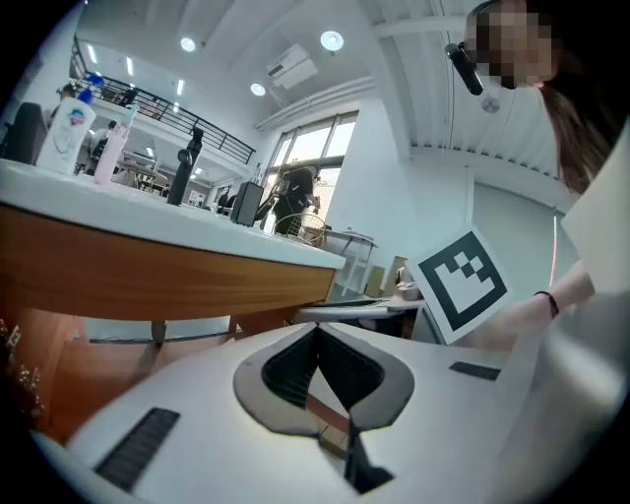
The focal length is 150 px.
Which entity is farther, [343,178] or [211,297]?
[343,178]

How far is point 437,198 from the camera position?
178.8 cm

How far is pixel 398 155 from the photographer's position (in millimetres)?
2034

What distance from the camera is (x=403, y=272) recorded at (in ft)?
0.472

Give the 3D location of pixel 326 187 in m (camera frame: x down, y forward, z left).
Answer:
(-1.479, 3.366, -0.237)

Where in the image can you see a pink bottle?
(109, 148)

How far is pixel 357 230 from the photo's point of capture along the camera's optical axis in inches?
97.28

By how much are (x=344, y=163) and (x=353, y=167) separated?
27.3cm

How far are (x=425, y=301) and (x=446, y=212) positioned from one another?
97.95 inches

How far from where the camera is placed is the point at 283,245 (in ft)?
0.585

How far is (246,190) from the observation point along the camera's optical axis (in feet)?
1.295

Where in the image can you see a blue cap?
(86, 96)

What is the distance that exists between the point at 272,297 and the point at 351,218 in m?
2.547

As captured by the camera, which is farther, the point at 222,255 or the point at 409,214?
the point at 409,214

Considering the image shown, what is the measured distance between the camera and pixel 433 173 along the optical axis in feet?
5.981

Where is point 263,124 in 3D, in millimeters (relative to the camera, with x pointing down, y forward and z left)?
(-5088, 4793, 2141)

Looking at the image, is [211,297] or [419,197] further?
[419,197]

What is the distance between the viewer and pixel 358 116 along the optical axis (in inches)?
108.36

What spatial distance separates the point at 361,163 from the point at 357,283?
2.210 meters
